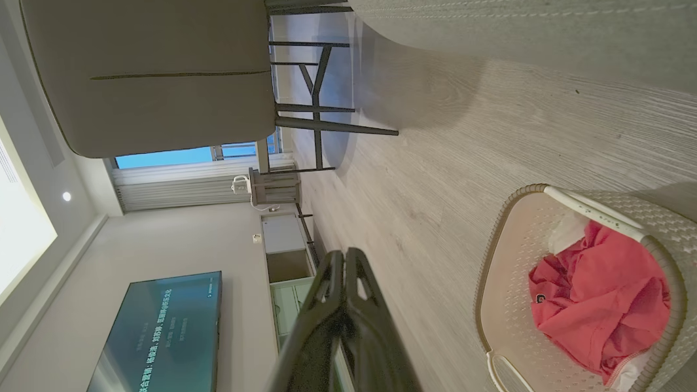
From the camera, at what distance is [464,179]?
2.507 ft

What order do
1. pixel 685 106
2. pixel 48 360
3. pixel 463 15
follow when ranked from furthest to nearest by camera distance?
pixel 48 360 > pixel 685 106 > pixel 463 15

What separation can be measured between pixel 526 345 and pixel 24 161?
3.652 m

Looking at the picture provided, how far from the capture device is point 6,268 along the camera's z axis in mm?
2299

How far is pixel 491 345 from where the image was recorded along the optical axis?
1.626 ft

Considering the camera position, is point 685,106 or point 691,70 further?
point 685,106

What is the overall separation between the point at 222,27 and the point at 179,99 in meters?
0.213

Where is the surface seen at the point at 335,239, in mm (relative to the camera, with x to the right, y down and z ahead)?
(-92, 302, 2193)

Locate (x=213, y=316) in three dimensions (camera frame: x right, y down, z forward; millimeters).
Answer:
(-935, 835, 2166)

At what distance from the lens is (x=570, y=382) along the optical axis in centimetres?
43.6

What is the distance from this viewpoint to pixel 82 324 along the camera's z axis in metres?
2.204

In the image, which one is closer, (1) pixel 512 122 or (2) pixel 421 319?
(1) pixel 512 122

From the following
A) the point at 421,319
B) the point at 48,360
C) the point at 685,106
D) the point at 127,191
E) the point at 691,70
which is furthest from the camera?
the point at 127,191

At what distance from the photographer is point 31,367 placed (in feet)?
6.238

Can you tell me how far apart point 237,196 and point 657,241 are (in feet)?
12.499

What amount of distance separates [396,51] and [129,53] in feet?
2.416

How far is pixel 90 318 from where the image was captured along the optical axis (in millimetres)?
2257

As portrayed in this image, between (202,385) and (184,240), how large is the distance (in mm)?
1727

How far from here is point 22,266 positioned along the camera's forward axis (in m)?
2.374

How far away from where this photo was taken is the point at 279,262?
8.115ft

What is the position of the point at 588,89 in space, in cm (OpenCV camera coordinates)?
(34.3, -15.2, 46.2)

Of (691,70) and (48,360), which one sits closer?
(691,70)

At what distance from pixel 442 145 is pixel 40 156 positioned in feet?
11.634
